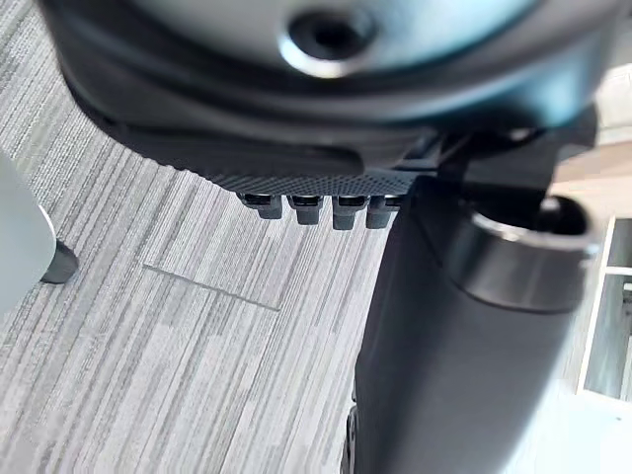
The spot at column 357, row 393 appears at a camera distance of 6.9 cm.
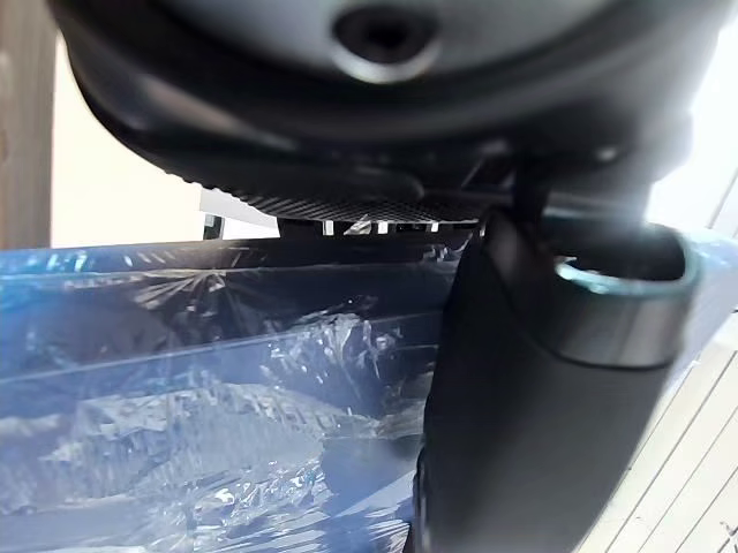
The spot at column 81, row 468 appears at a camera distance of 7.2 cm.
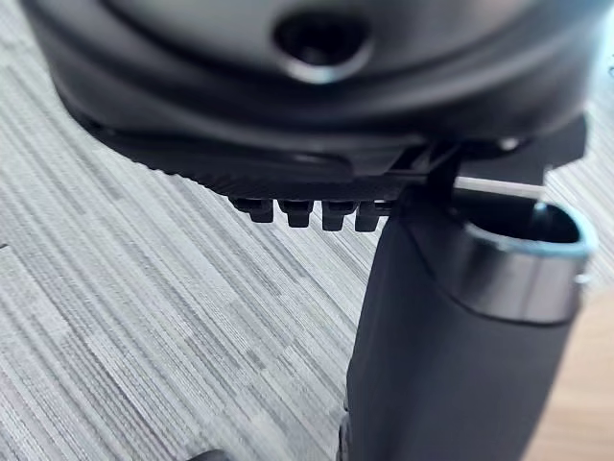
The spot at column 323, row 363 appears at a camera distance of 61.5 cm.
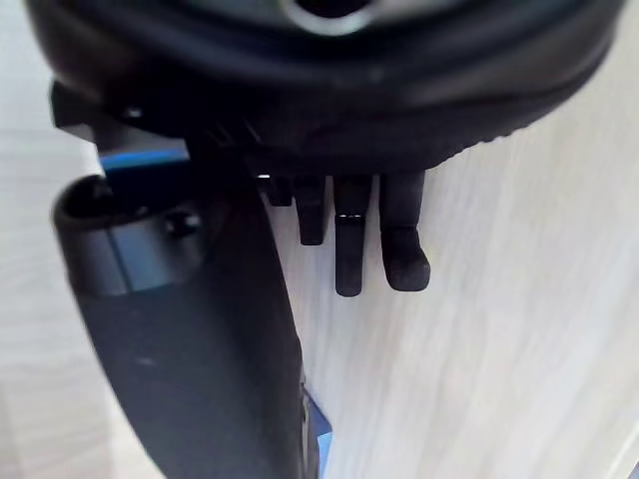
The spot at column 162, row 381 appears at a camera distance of 5.4 cm.
